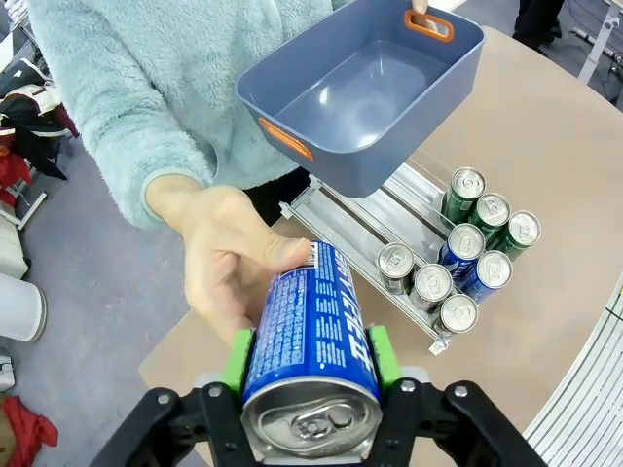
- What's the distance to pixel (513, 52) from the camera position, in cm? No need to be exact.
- ~70cm
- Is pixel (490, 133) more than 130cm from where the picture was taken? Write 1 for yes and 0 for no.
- 0
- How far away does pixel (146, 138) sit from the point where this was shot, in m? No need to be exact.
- ~0.32m
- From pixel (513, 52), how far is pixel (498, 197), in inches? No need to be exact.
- ~21in
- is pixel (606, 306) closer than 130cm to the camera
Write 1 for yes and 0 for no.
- 1
